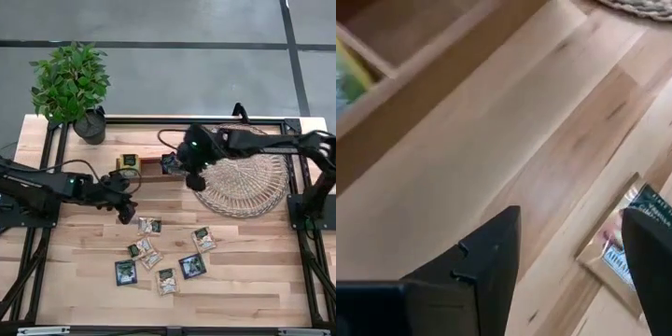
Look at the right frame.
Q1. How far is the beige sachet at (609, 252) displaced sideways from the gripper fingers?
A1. right: 2.8 cm

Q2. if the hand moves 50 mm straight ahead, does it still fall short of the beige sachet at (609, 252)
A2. yes

